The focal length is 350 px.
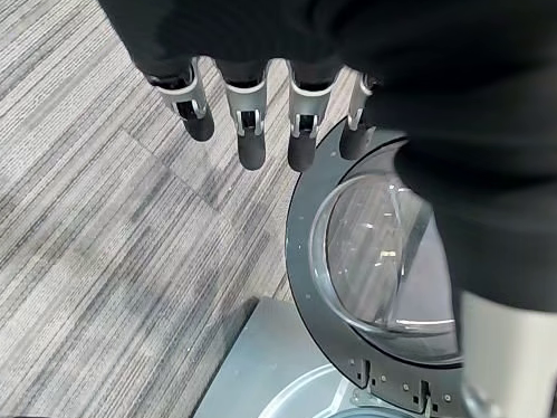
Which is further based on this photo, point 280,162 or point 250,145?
point 280,162

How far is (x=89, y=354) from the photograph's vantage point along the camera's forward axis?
55.8 cm

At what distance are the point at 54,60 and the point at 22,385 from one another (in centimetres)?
47.4

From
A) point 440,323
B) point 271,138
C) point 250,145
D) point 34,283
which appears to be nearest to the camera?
point 250,145

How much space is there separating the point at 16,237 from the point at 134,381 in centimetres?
30.4

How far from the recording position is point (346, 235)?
456mm

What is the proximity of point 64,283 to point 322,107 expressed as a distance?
1.789 feet

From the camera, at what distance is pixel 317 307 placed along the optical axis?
1.712 feet

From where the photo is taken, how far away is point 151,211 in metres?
0.62

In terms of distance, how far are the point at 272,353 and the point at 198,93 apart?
0.57 metres

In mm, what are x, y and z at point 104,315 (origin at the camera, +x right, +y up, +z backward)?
(-285, -175, -571)

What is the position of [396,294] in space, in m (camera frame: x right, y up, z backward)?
(0.150, -0.109, -0.437)

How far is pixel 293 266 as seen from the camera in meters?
0.57

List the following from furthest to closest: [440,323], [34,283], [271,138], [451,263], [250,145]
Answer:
[271,138] > [34,283] > [440,323] > [250,145] > [451,263]

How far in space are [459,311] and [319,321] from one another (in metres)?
0.48

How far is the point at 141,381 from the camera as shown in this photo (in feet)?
2.00

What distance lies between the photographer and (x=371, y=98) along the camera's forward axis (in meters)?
0.07

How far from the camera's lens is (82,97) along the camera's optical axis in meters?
0.55

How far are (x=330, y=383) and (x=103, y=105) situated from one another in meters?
0.57

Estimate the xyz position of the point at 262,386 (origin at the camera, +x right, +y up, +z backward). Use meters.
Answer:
(-0.027, -0.305, -0.591)

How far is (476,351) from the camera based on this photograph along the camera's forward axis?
68 millimetres

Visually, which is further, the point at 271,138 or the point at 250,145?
the point at 271,138

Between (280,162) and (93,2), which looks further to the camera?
(280,162)
